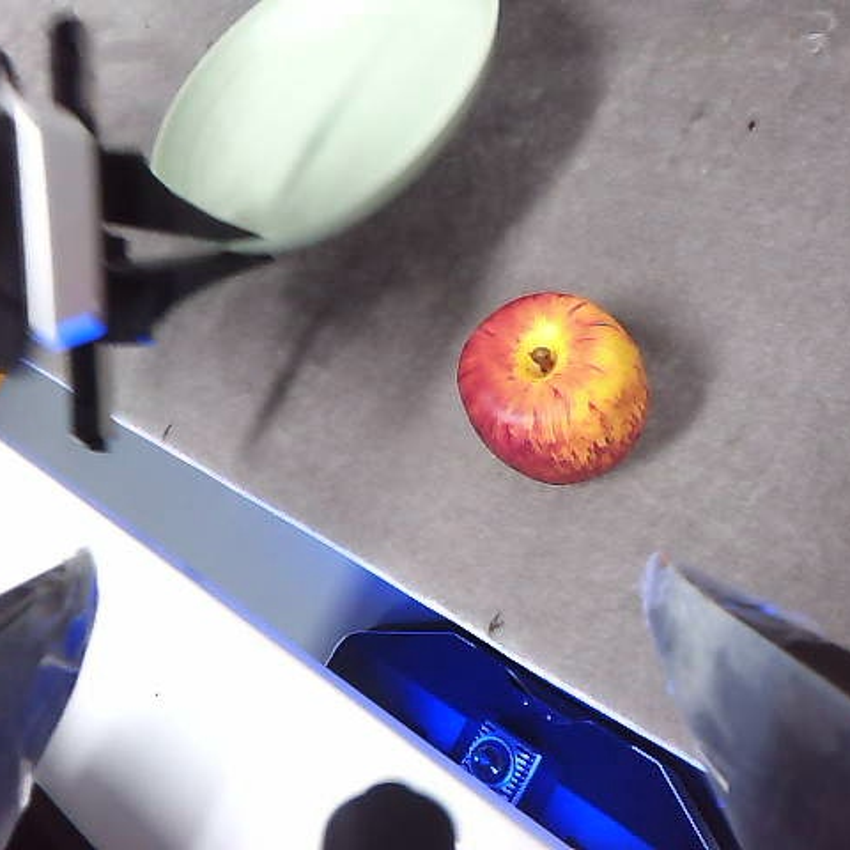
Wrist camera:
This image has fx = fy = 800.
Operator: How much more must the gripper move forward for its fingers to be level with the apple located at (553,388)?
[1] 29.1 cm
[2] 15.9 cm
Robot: [2] 15.9 cm
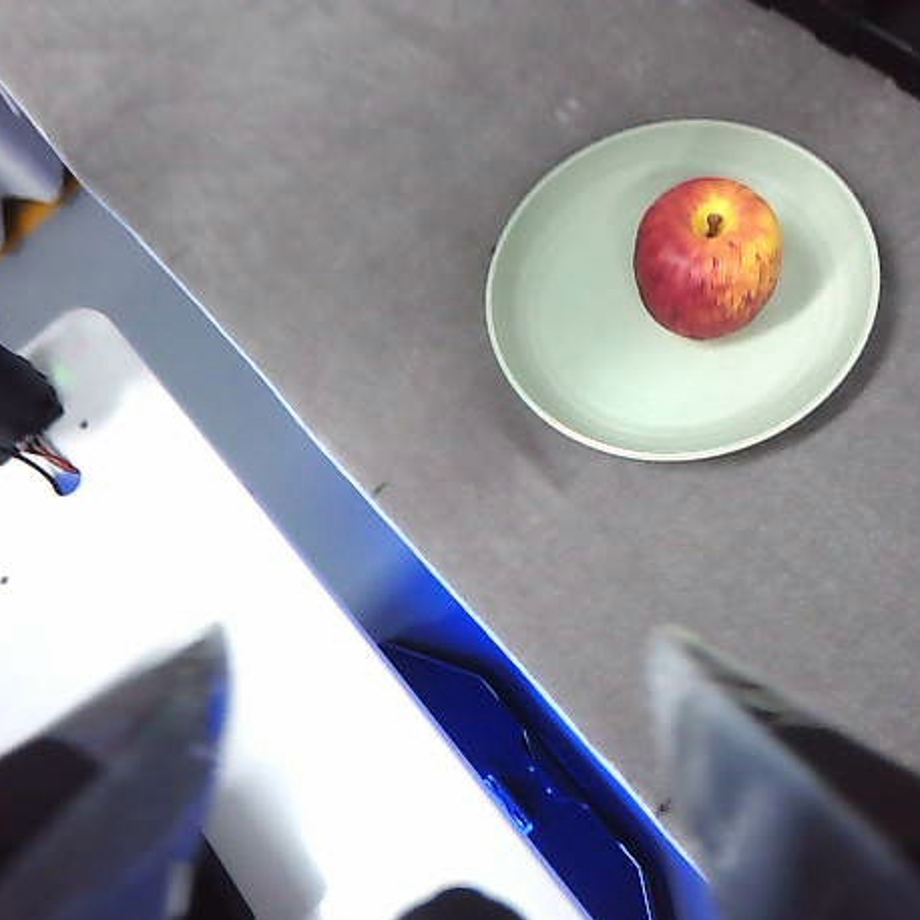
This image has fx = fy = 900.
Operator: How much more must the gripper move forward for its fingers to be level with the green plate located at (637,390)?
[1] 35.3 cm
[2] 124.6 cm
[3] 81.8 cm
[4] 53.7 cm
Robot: [1] 35.3 cm
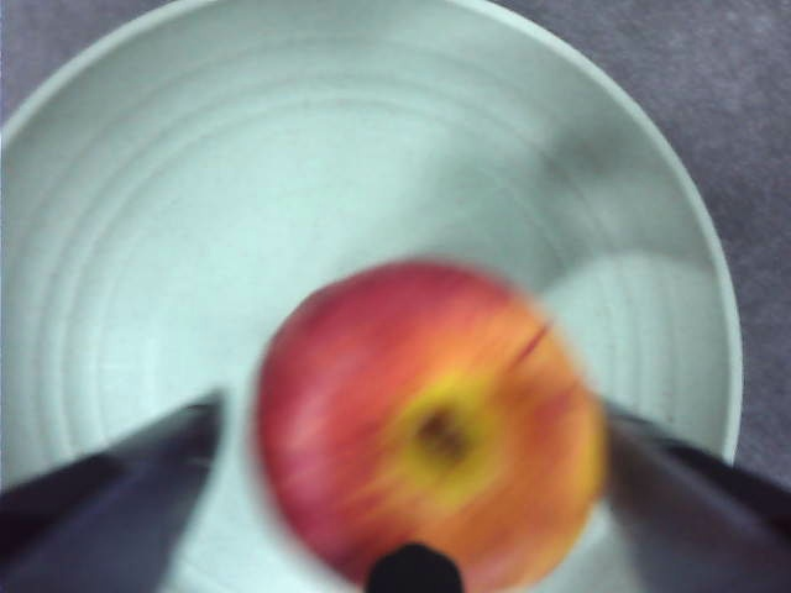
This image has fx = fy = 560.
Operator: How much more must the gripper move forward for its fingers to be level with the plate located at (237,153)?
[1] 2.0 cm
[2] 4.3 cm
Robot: [2] 4.3 cm
